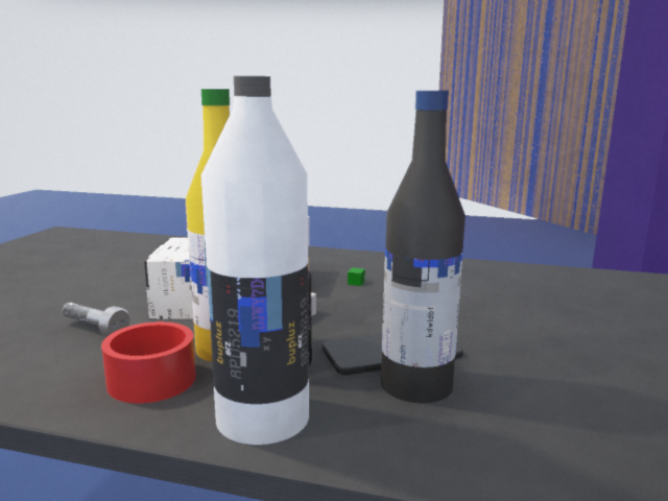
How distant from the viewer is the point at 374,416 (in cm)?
53.6

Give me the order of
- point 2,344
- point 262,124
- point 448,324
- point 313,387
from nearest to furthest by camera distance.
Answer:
point 262,124 < point 448,324 < point 313,387 < point 2,344

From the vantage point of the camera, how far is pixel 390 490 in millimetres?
438

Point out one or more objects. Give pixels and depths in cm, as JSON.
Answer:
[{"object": "bolt", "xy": [98, 317], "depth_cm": 70.1}, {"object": "bottle", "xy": [257, 271], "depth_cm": 44.9}, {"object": "box", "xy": [169, 281], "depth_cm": 74.5}]

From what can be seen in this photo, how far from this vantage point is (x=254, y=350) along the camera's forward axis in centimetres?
46.8

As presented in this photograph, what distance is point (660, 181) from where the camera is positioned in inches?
49.98

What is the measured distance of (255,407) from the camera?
483 mm

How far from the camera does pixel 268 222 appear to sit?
44.1cm

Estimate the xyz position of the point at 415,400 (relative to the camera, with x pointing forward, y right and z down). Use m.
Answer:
(0.559, 0.082, 0.150)

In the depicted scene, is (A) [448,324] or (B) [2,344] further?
(B) [2,344]

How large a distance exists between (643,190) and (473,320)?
86.1 cm

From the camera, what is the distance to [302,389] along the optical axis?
1.655 feet

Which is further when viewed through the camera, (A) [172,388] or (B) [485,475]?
(A) [172,388]

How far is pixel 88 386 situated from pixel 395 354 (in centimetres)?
32.2

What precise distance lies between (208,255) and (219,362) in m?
0.095

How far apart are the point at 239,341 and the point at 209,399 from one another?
131 millimetres

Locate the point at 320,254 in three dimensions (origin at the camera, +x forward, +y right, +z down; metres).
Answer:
(1.066, -0.025, 0.007)

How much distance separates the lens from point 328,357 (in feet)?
2.120
